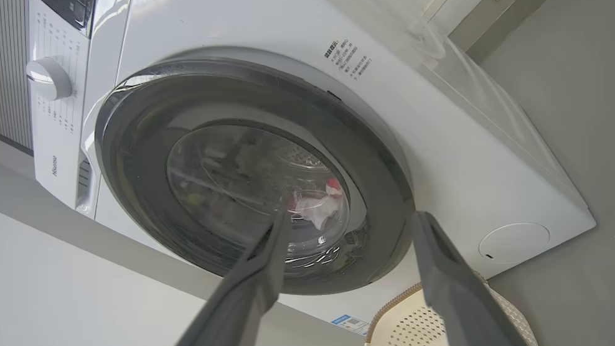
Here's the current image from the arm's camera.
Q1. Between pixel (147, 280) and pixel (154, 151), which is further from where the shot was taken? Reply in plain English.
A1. Probably pixel (147, 280).

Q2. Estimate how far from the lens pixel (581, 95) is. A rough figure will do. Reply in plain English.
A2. Approximately 21 inches.

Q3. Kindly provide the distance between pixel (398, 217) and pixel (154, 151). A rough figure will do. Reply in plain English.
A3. 14 inches

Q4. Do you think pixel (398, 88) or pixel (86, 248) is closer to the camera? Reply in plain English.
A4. Going with pixel (398, 88).

